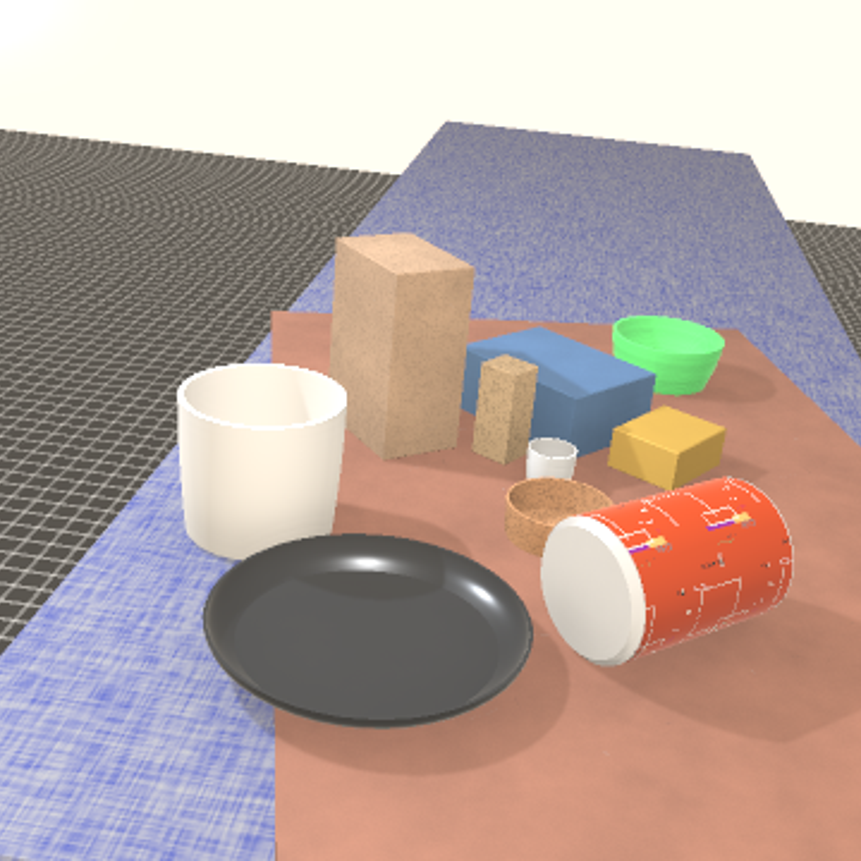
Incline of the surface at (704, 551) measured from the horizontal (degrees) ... 46
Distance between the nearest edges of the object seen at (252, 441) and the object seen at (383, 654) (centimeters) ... 1
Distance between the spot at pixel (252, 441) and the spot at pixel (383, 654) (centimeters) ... 13
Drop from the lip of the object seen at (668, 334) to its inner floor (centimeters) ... 3
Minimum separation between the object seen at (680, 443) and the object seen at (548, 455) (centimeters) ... 4
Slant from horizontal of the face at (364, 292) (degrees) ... 90
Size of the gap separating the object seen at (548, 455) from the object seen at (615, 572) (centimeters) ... 11
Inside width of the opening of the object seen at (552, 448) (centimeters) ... 3
